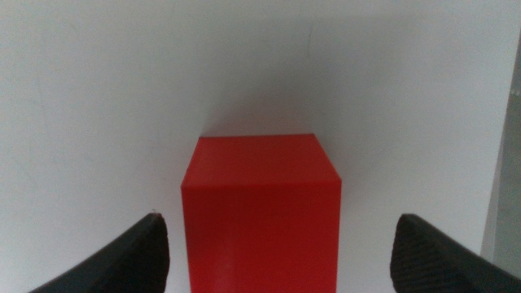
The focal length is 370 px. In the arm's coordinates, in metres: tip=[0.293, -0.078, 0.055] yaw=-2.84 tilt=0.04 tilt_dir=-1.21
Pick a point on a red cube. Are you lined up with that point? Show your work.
Red cube: at (260, 213)
Going straight down, the gripper lands at: (280, 241)
Gap right in the picture ≈ -0.007 m
Gap up in the picture ≈ 0.009 m
Picture right, in the arm's axes = (cos(yaw), sin(yaw)) = (cos(-2.84), sin(-2.84)) = (-0.955, -0.297)
Picture up, in the arm's axes = (-sin(yaw), cos(yaw)) = (0.297, -0.955)
Move = gap right × picture right + gap up × picture up = -0.007 × (-0.955, -0.297) + 0.009 × (0.297, -0.955) = (0.009, -0.007) m
New position = tip + move = (0.293, -0.078) + (0.009, -0.007) = (0.302, -0.085) m
Length of the move = √(0.009² + (-0.007)²) = 0.011 m
Lined up (within 0.02 m)? 0.011 < 0.02, so yes
